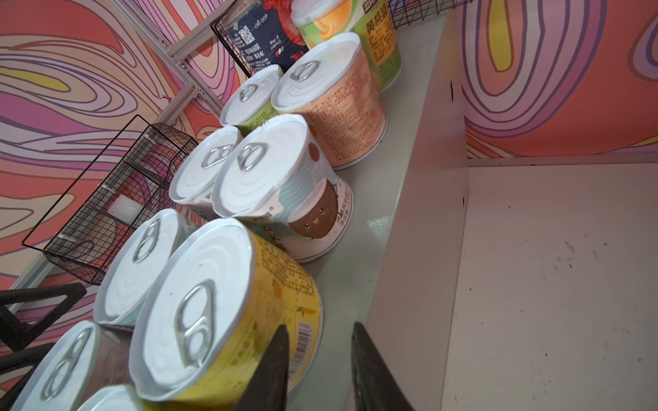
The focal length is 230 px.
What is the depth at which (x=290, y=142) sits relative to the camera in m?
0.133

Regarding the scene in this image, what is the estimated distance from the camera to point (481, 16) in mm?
347

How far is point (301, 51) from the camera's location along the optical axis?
9.20 inches

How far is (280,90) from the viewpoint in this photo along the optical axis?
189 millimetres

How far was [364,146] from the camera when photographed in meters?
0.180

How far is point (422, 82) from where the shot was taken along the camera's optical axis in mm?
196

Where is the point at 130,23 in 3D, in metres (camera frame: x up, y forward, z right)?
(0.446, 0.601, -0.483)

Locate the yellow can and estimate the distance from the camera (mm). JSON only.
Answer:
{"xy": [220, 302], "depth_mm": 95}

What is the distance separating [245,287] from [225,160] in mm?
114

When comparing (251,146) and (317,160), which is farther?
(251,146)

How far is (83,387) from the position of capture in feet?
0.380

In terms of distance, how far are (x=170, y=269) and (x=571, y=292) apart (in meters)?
0.506

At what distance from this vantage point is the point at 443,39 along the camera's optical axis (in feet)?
0.729

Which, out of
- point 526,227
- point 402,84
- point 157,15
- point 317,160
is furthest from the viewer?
point 157,15

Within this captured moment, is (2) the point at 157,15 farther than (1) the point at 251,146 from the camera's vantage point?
Yes

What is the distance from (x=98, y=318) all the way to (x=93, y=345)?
2.2 centimetres

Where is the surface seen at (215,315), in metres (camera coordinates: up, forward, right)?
(-0.042, 0.093, -0.041)

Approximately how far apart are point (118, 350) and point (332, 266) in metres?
0.135
